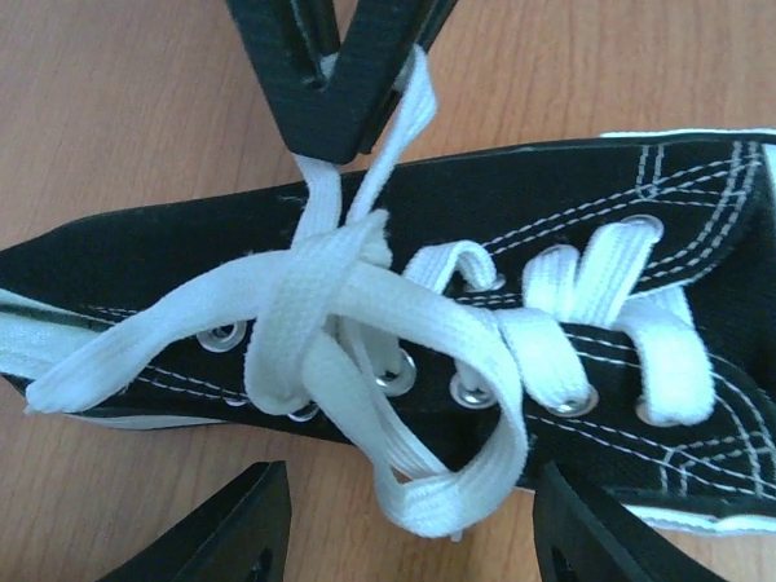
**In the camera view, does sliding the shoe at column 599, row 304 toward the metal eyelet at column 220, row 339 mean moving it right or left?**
Left

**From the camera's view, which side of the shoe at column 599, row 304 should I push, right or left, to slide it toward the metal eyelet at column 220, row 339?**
Right

